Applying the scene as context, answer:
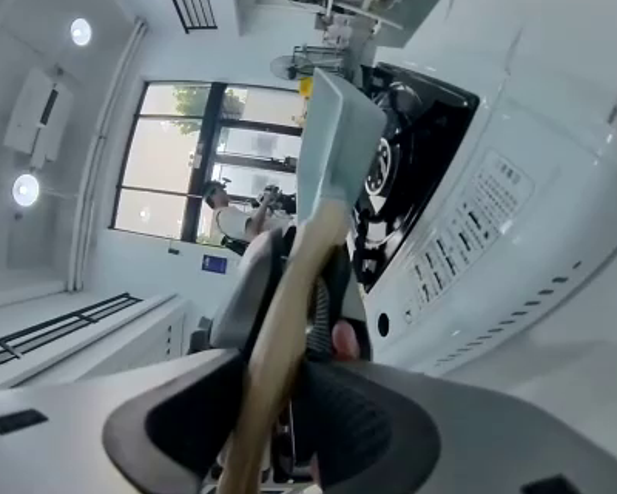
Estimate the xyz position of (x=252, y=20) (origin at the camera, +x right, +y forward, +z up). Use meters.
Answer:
(-0.973, 3.432, 4.578)

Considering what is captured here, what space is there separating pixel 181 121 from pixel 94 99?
1763 millimetres

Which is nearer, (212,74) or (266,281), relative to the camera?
(266,281)

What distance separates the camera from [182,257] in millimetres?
3717

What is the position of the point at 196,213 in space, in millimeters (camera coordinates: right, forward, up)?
(-2002, 3849, 591)

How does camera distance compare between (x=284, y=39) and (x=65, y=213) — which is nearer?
(x=65, y=213)

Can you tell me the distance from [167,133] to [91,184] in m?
1.74

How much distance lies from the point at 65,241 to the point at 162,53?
13.888ft

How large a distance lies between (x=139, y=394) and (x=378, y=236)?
0.27 metres

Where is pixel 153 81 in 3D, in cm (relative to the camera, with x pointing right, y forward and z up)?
(-309.4, 347.2, 343.9)

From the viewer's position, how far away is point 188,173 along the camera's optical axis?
380.2 cm

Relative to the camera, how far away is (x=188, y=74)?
136.80 inches

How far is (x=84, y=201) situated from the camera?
9.714 ft

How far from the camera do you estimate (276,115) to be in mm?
3987

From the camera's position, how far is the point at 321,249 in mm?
107

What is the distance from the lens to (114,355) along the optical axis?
1.77 metres

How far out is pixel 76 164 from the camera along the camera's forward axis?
9.089 ft

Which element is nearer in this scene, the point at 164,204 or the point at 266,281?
the point at 266,281

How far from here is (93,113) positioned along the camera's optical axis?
2749 millimetres

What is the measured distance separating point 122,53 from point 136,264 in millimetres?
4235

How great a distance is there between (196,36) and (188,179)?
10.185ft
